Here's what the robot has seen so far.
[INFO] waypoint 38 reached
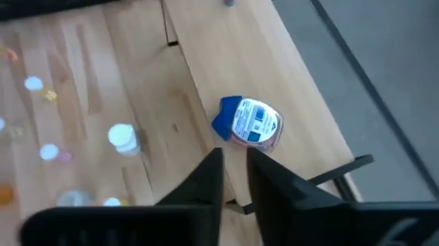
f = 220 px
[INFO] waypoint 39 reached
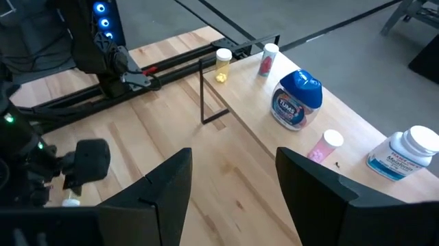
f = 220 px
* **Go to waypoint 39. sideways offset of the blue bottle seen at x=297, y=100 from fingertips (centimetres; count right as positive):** 10
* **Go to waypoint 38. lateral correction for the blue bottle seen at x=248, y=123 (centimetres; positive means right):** 3
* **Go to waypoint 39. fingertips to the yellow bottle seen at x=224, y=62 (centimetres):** 31
